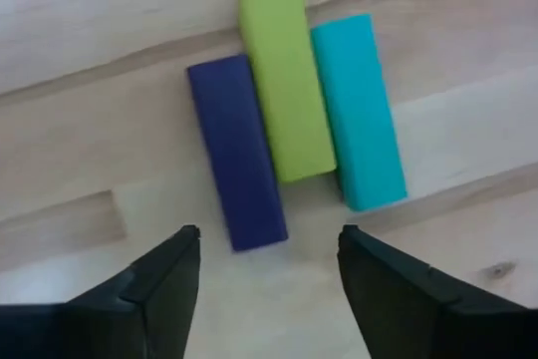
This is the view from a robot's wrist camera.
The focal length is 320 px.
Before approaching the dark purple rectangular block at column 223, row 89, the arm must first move 1.7 cm left and 4.7 cm up.
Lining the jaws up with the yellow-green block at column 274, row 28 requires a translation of 0.2 cm right and 6.9 cm up.
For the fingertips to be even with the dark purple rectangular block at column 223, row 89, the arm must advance 3.1 cm.
